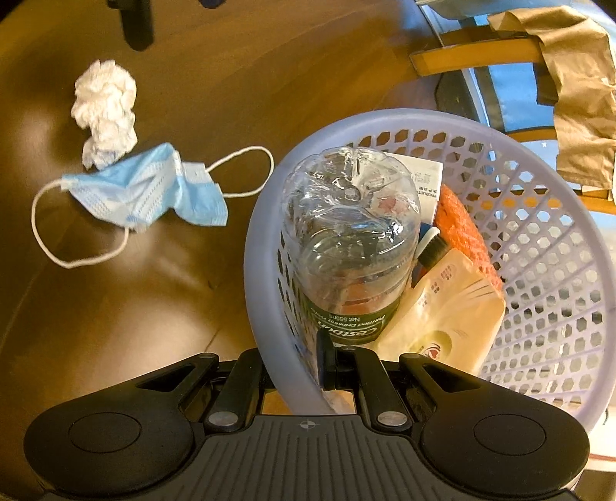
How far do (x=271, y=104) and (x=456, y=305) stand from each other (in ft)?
0.731

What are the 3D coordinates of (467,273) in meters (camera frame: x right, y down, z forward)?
(0.077, 0.002, 0.122)

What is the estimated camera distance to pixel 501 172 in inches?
5.92

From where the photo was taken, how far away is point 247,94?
210 mm

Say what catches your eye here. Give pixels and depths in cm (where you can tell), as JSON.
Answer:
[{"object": "blue face mask", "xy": [150, 192], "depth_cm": 16.1}, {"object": "orange net sponge", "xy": [462, 227]}, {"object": "lavender mesh basket", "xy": [554, 246]}, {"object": "crumpled white tissue", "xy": [106, 110], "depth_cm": 12.0}, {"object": "cream pouch", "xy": [450, 316], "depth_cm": 12.1}, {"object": "clear plastic bottle", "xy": [347, 246]}]

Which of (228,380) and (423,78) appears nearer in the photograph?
(228,380)

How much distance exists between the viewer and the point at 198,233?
19.7 centimetres

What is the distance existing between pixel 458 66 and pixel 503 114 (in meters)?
0.467

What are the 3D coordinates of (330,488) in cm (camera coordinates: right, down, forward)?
(0.4, 3.5, 3.5)

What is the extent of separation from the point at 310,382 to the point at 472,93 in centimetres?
96.2

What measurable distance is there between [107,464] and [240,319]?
190 mm

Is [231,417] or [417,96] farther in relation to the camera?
[417,96]

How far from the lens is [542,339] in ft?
0.535

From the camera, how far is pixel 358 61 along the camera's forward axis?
11.80 inches

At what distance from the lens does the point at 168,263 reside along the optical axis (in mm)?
183

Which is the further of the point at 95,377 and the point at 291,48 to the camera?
the point at 291,48

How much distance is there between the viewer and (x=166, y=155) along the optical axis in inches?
6.14

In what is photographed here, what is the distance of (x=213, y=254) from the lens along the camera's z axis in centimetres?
20.6
